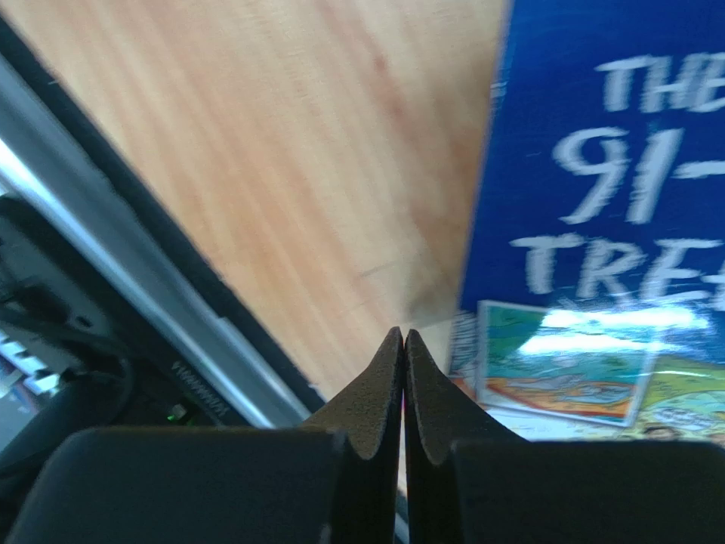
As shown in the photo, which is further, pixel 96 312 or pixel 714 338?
pixel 96 312

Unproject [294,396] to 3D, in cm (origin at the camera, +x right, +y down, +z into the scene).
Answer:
(-2.9, 5.3, 21.1)

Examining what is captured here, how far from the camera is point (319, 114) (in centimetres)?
12.2

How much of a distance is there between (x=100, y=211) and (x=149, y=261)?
0.02 meters

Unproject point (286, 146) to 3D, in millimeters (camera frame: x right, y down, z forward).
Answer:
(-20, -33, 131)

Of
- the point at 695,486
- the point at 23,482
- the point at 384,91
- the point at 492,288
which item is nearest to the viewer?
the point at 695,486

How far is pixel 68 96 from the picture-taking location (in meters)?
0.14

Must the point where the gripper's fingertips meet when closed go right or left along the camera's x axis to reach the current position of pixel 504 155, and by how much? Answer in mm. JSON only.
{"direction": "right", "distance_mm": 20}

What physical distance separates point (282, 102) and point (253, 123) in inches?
0.45

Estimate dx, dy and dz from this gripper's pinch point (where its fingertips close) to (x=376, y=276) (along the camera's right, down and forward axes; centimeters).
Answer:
(-0.8, -1.9, 0.2)

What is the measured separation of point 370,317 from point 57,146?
0.11 meters

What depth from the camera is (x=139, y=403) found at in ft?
0.65

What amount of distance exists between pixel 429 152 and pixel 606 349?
75 mm

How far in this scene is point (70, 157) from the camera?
0.16 m

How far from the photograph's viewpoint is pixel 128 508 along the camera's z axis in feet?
0.10

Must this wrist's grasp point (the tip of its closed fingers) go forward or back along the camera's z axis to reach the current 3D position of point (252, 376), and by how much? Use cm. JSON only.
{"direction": "forward", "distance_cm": 6.0}

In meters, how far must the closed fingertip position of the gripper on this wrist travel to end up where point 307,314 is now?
0.04

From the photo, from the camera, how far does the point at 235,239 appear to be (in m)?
0.16

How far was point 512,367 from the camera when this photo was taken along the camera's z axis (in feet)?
0.48

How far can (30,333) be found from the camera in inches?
8.80

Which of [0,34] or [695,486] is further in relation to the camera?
[0,34]

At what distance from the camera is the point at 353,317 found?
0.17 metres

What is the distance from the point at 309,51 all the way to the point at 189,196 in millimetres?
64

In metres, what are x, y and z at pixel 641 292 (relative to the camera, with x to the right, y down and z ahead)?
(0.071, 0.005, 0.119)

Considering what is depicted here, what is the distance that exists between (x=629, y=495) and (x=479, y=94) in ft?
0.31

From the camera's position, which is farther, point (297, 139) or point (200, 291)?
point (200, 291)

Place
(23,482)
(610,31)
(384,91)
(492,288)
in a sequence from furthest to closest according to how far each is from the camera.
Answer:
(23,482), (492,288), (384,91), (610,31)
